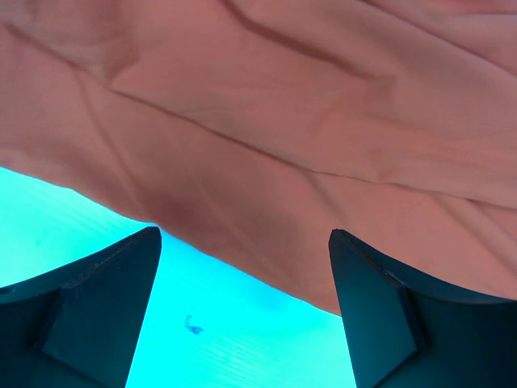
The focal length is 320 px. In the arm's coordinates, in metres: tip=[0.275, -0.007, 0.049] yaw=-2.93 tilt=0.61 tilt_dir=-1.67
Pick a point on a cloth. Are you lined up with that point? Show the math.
Cloth: pixel (254, 127)
Where the gripper would land if lowered vertically: (232, 209)
Error right in the image ≈ 0.012 m
Error up in the image ≈ 0.047 m
Image right, in the arm's axes = (cos(yaw), sin(yaw)) = (cos(-2.93), sin(-2.93)) = (-0.978, -0.210)
Image up, in the arm's axes = (-sin(yaw), cos(yaw)) = (0.210, -0.978)
Move = error right × image right + error up × image up = 0.012 × (-0.978, -0.210) + 0.047 × (0.210, -0.978) = (-0.002, -0.048) m
Target = tip + move = (0.275, -0.007) + (-0.002, -0.048) = (0.273, -0.055) m
Length of the move = √((-0.002)² + (-0.048)²) = 0.048 m
Lined up (within 0.02 m)? 0.048 ≥ 0.02, so no
